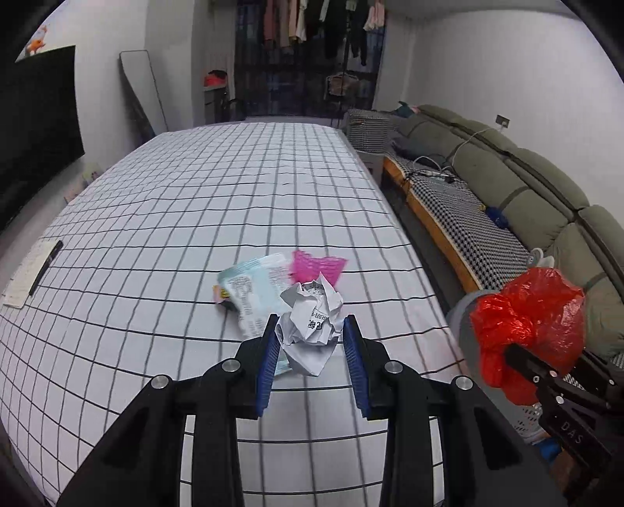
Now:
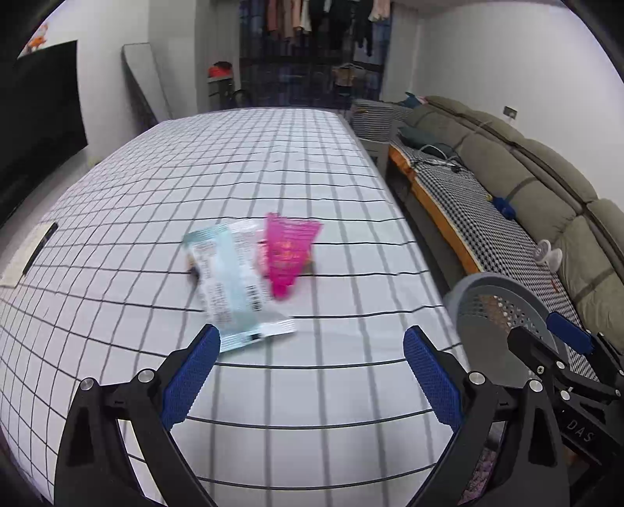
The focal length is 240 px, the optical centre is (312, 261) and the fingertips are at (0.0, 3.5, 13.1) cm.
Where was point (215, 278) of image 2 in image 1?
[255, 314]
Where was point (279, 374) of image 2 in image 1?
[316, 395]
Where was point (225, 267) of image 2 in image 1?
[264, 303]
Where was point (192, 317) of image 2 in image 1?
[228, 347]
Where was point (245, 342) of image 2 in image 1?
[284, 369]
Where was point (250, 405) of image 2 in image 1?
[293, 423]
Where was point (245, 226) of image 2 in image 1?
[275, 260]
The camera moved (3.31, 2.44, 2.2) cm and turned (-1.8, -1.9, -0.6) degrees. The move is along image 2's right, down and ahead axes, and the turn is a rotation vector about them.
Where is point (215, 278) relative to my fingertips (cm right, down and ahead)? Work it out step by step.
Match in image 1: (255, 314)
Lens distortion: too large to triangulate
Depth ~ 17.3 cm
Right of the camera ~ -7.4 cm
Down from the camera ~ 1.3 cm
From the fingertips = (right, down, depth) - fingertips = (-7.4, 1.3, 17.3) - (0.0, 3.5, 13.1) = (-7.4, -2.2, 4.2) cm
Between the fingers? no
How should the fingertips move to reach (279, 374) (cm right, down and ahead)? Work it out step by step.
Match in image 1: (316, 395)
Lens distortion: too large to triangulate
Depth ~ 16.4 cm
Right of the camera ~ -2.5 cm
Down from the camera ~ 8.5 cm
From the fingertips = (right, down, depth) - fingertips = (-2.5, 8.5, 16.4) - (0.0, 3.5, 13.1) = (-2.5, 5.0, 3.3) cm
Between the fingers? no
